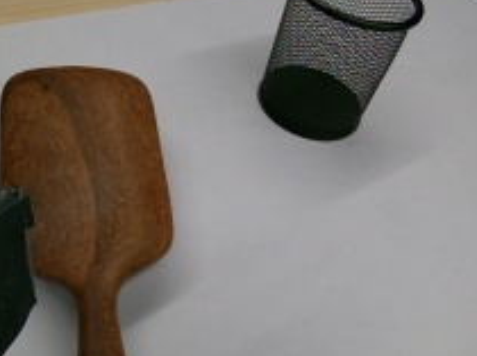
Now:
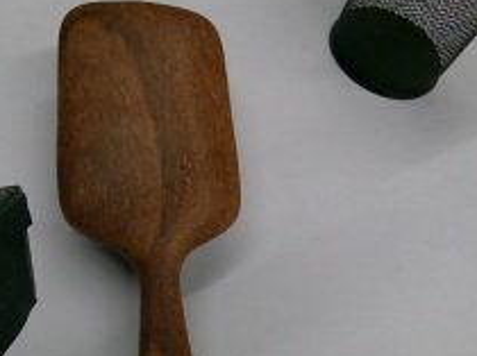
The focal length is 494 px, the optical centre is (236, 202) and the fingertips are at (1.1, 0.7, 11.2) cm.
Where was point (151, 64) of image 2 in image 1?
[84, 116]
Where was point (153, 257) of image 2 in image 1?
[88, 284]
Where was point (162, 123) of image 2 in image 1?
[95, 165]
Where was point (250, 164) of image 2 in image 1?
[185, 203]
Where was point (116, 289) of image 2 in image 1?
[57, 323]
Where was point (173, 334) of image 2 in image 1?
[110, 355]
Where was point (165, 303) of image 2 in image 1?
[101, 326]
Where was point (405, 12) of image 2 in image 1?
[318, 66]
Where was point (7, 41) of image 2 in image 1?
out of view
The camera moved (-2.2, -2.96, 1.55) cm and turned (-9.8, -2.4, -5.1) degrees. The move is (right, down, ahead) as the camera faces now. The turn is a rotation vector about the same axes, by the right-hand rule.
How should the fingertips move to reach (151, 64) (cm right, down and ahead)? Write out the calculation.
Same point in image 1: (84, 116)
Lens distortion: small
Without the rotation = (84, 116) rotated by (9.8, 2.4, 5.1) degrees = (112, 14)
Shift in y = 14 - 64 = -50 px
Pixels from centre = 14 - 202 = -188 px
Depth = (focal length * move down - pixels from centre * move ahead) / shift = (494 * (-2.96) - (-188) * 1.55) / (-50) = (-1462.24 - (-291.4)) / (-50) = -1170.84 / (-50) = 23.4 cm
Right of the camera = (x - centre x) * depth / focal length = (151 - 236) * 23.4 / 494 = -4.0 cm
Down from the camera = (y - centre y) * depth / focal length = (64 - 202) * 23.4 / 494 = -6.5 cm
From the fingertips = (right, down, depth) - fingertips = (-4.0, -6.5, 23.4) - (1.1, 0.7, 11.2) = (-5.1, -7.2, 12.2) cm
Between the fingers? no
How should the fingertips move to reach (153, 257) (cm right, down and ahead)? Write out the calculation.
Same point in image 1: (88, 284)
Lens distortion: small
Without the rotation = (88, 284) rotated by (9.8, 2.4, 5.1) degrees = (109, 186)
Shift in y = 186 - 257 = -71 px
Pixels from centre = 186 - 202 = -16 px
Depth = (focal length * move down - pixels from centre * move ahead) / shift = (494 * (-2.96) - (-16) * 1.55) / (-71) = (-1462.24 - (-24.8)) / (-71) = -1437.44 / (-71) = 20.2 cm
Right of the camera = (x - centre x) * depth / focal length = (153 - 236) * 20.2 / 494 = -3.4 cm
Down from the camera = (y - centre y) * depth / focal length = (257 - 202) * 20.2 / 494 = 2.2 cm
From the fingertips = (right, down, depth) - fingertips = (-3.4, 2.2, 20.2) - (1.1, 0.7, 11.2) = (-4.5, 1.5, 9.0) cm
Between the fingers? no
